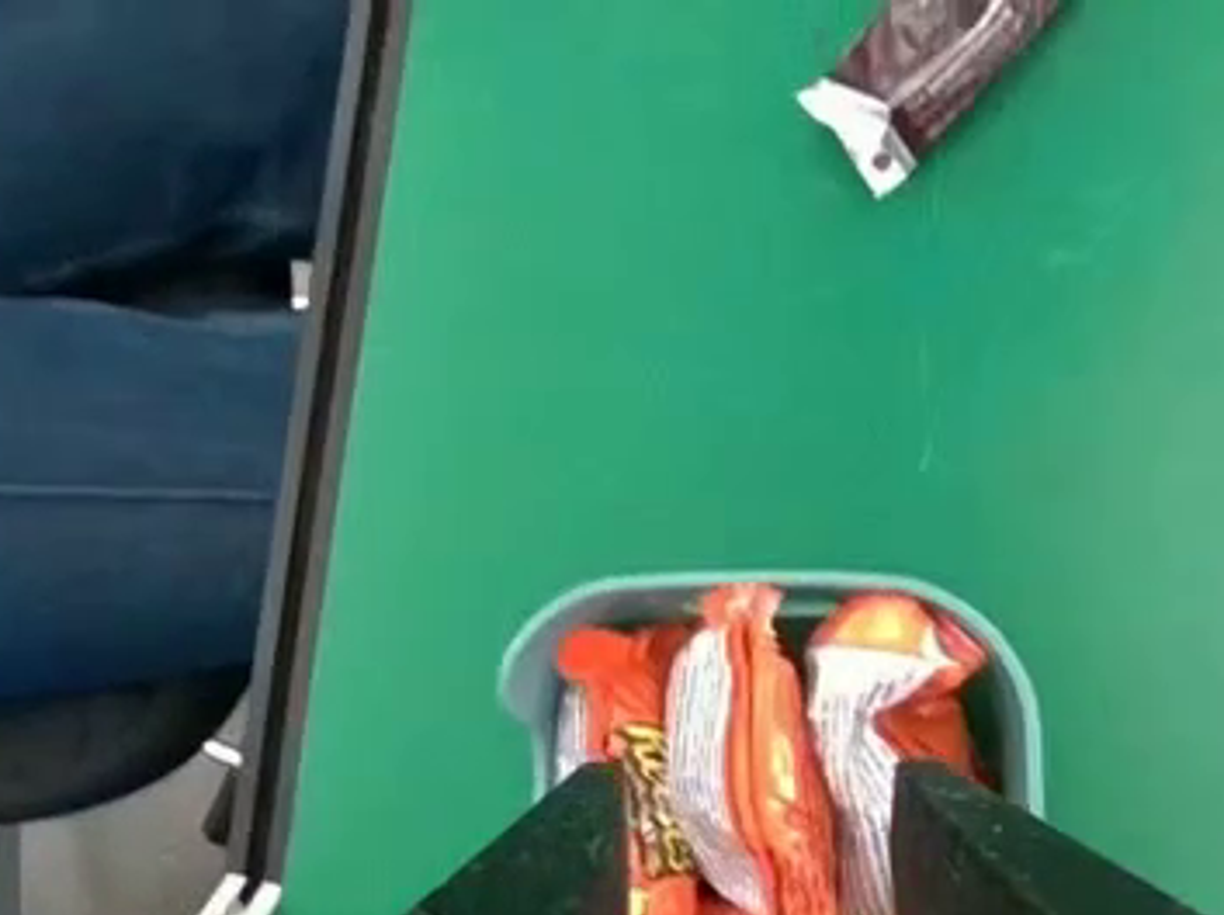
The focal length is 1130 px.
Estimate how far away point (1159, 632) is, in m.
0.248
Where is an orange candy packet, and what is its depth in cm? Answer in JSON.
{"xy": [750, 795], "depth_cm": 20.1}
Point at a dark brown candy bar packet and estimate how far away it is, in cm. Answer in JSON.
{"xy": [889, 88], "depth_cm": 26.3}
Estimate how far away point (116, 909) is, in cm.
111.0
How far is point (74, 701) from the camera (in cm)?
56.6
